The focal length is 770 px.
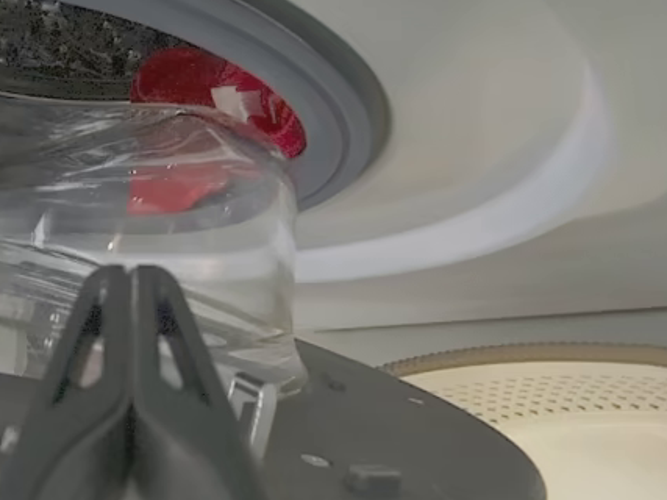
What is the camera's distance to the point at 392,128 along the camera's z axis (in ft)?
0.906

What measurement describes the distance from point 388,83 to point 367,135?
0.034 m

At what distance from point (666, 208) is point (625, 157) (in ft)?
0.126

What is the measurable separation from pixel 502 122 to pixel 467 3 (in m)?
0.064

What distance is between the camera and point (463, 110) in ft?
0.845

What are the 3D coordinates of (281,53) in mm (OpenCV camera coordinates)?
(-15, -56, 225)

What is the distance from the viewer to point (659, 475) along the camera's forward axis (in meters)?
0.500

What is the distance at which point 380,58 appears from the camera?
23.2 centimetres

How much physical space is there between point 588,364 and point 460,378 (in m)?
0.070

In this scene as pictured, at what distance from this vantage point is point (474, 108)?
0.256 metres

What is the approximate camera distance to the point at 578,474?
527 mm

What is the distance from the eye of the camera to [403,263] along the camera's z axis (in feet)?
1.293

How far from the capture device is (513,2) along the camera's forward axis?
0.200 m

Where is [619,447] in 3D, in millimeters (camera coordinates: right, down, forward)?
(157, 113, 494)

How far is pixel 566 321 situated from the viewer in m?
0.424

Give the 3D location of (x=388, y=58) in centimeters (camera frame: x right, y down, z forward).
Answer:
(1.4, -5.5, 23.2)
